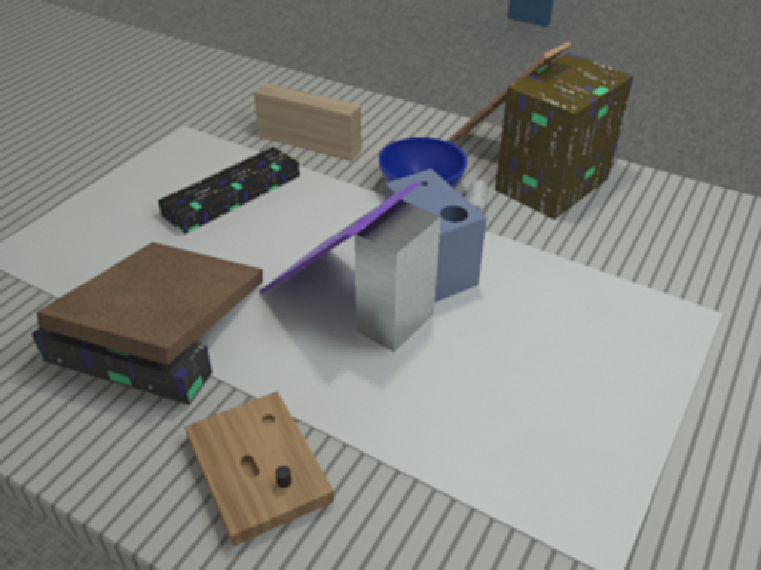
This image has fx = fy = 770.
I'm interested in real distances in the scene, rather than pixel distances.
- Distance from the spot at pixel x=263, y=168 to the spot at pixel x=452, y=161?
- 200 millimeters
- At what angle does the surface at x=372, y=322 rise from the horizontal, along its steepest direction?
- 90 degrees
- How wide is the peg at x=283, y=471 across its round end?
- 11 millimeters
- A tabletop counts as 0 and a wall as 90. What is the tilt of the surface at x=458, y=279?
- 90 degrees
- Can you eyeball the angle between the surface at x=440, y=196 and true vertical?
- 90 degrees
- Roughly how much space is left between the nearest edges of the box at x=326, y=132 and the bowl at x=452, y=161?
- 48 millimeters
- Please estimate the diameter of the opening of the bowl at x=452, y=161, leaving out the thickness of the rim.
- 85 millimeters
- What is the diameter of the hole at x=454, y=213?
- 24 millimeters
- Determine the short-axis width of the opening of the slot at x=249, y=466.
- 10 millimeters
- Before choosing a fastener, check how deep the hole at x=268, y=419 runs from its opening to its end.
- 5 millimeters
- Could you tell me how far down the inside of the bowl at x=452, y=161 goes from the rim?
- 31 millimeters
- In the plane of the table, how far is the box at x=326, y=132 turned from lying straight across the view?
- 25 degrees
